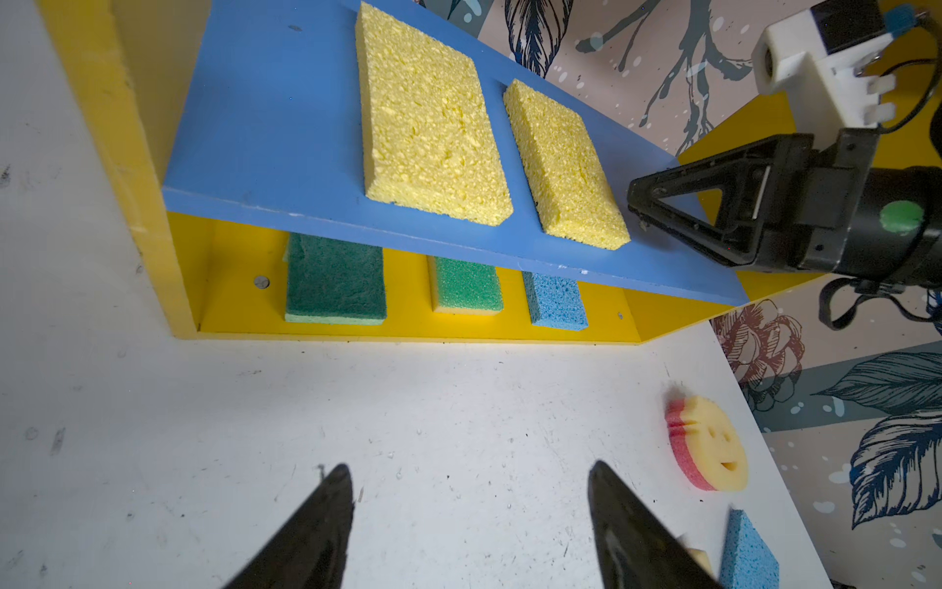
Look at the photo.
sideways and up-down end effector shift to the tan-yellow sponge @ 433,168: left: 17 mm, up: 64 mm
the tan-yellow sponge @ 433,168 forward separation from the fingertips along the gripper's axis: 103 mm
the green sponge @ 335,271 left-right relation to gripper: left
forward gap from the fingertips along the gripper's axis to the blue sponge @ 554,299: 268 mm
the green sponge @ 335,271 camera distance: 250 mm
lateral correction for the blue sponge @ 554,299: right
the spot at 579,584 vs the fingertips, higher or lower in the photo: lower
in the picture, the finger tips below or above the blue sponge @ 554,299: below
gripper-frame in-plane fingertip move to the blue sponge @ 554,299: right: 98 mm, down: 93 mm
